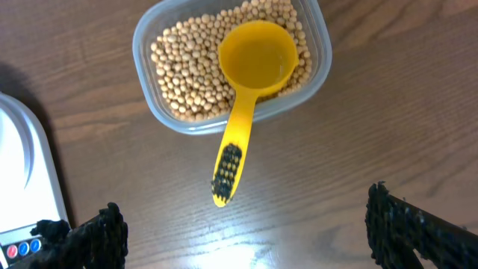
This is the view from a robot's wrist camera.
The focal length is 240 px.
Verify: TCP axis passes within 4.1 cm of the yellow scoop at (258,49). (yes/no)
no

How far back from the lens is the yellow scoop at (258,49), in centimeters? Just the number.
21.6

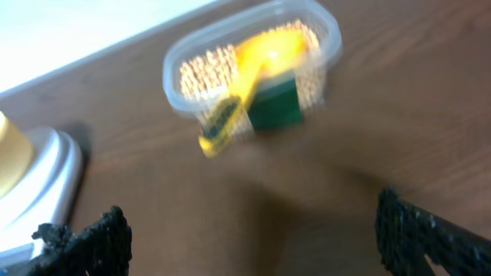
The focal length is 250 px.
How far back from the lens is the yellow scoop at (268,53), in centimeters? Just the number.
21.8

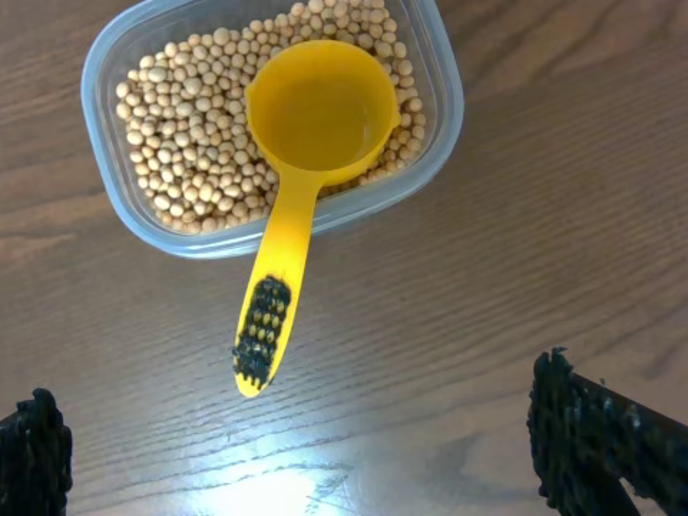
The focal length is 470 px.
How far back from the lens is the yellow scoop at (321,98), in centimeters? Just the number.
21.6

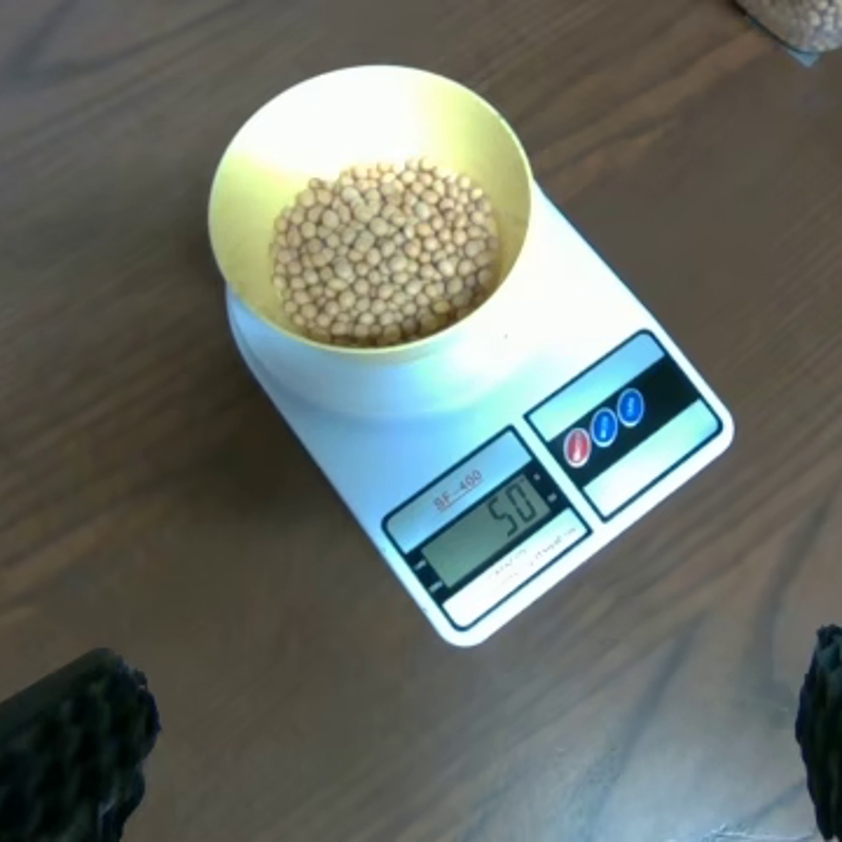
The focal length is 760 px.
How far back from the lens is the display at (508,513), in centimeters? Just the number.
30.9

